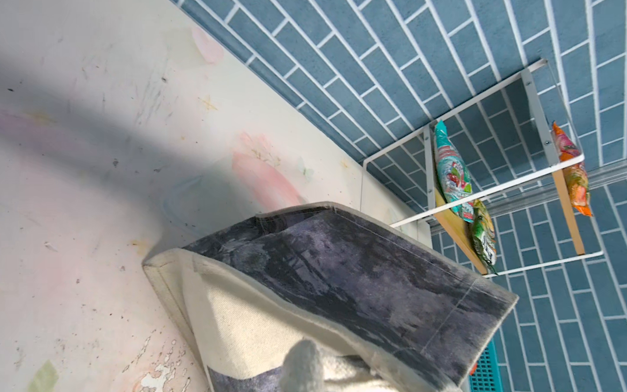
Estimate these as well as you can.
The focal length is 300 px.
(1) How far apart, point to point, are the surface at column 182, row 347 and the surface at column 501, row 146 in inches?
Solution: 30.3 in
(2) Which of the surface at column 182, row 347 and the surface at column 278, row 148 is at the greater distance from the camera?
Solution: the surface at column 278, row 148
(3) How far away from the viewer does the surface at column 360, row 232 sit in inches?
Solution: 9.7 in
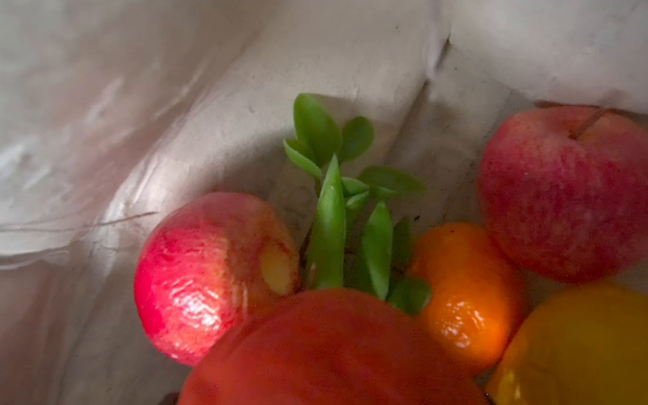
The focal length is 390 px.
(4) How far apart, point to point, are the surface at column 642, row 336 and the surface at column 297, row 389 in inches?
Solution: 4.3 in
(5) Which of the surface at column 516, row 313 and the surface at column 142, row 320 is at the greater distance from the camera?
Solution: the surface at column 516, row 313
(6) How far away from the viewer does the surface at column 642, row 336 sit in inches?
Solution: 4.5 in
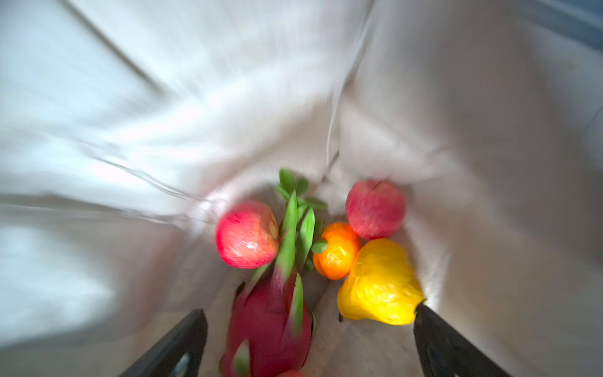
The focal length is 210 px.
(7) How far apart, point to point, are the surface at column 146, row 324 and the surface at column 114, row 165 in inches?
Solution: 5.8 in
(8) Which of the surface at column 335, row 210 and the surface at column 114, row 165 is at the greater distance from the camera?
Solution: the surface at column 335, row 210
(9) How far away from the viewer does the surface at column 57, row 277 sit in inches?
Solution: 4.5 in
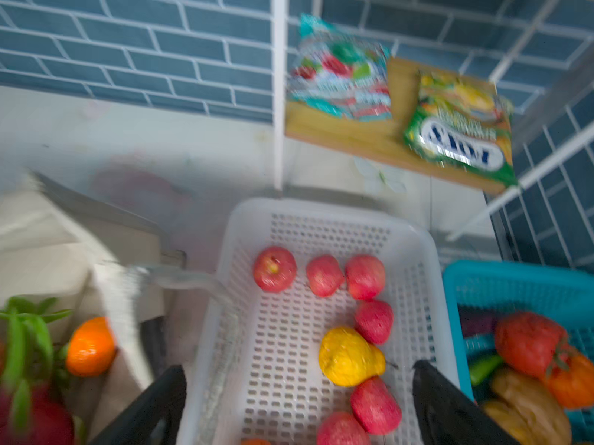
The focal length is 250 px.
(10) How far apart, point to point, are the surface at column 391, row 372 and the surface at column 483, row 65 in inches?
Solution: 19.1 in
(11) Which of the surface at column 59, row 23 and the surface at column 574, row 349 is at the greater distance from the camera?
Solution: the surface at column 59, row 23
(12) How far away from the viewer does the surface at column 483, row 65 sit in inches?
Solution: 17.1 in
